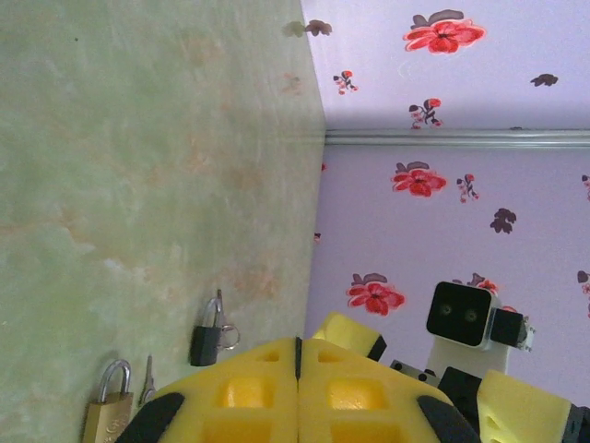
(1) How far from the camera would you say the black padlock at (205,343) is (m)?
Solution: 0.267
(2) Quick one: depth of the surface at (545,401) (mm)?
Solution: 154
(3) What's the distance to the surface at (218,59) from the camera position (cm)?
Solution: 28.7
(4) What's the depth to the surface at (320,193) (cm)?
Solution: 85.1
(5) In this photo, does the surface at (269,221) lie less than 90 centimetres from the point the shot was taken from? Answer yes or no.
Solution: yes
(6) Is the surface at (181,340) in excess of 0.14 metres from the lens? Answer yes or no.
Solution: yes
